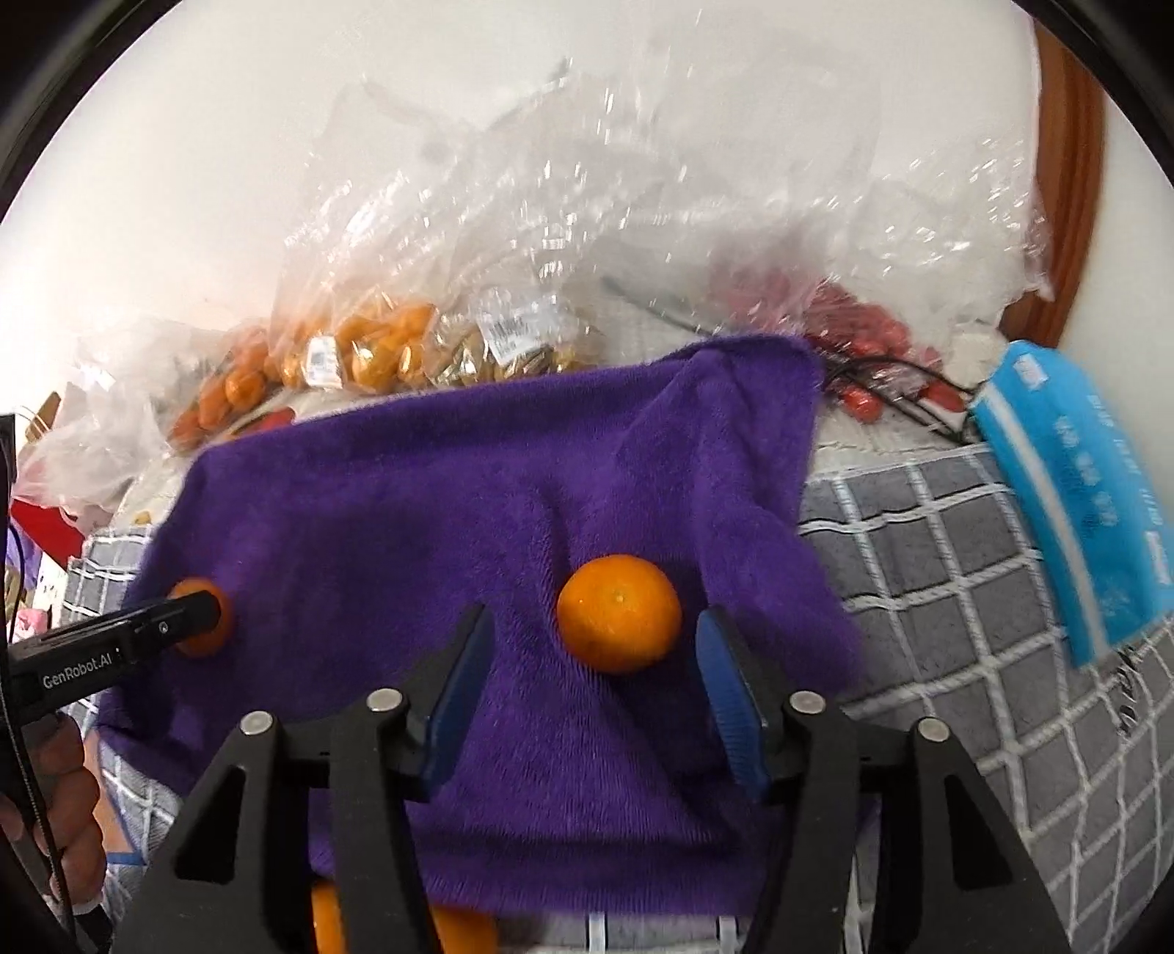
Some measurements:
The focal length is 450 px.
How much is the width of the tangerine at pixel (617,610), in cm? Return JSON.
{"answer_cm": 3.9}
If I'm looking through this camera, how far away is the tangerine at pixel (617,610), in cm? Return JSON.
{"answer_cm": 13.6}
